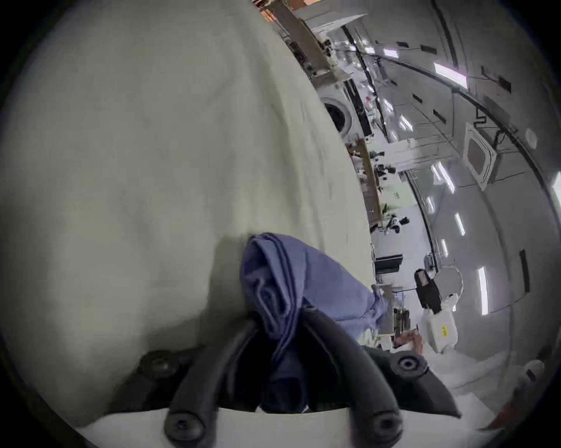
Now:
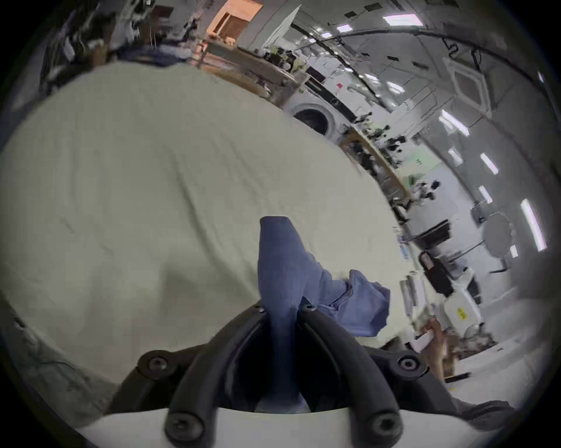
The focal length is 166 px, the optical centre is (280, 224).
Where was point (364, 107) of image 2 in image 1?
hidden
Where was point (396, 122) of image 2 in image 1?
[391, 152]
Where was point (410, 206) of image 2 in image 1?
[374, 230]
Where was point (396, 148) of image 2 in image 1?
[383, 175]
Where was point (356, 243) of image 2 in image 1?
[357, 244]
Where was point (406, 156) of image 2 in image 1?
[388, 186]
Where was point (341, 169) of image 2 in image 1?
[349, 171]
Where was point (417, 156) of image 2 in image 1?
[397, 190]
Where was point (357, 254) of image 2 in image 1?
[357, 255]
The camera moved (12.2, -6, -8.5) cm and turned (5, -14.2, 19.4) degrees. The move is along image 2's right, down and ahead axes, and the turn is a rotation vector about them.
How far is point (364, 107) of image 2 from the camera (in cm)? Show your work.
Match in image 1: hidden, so can't triangulate
Estimated depth ≈ 574.9 cm
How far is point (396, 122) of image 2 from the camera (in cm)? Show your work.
Match in image 1: (391, 152)
Lens distortion: too large to triangulate
Estimated depth ≈ 454.5 cm
